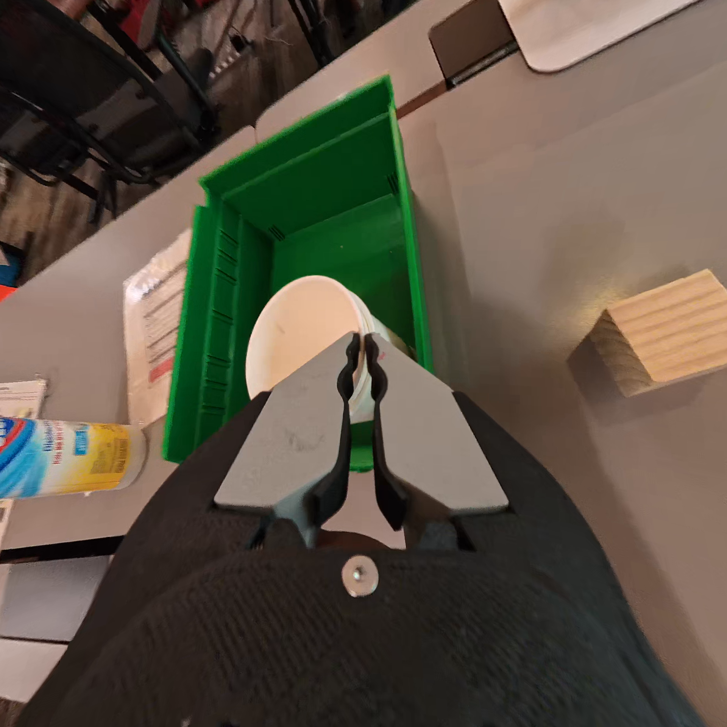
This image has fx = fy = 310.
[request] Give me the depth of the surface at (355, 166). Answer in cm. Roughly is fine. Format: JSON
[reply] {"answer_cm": 30}
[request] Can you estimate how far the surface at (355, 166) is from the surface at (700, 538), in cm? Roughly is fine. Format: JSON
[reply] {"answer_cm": 38}
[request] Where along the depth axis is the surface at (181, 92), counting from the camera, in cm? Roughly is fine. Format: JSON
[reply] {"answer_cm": 122}
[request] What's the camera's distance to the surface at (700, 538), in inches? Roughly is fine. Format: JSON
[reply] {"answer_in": 7}
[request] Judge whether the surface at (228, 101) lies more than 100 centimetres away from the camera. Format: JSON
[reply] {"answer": true}
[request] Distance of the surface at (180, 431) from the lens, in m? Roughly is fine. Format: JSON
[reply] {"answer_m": 0.25}
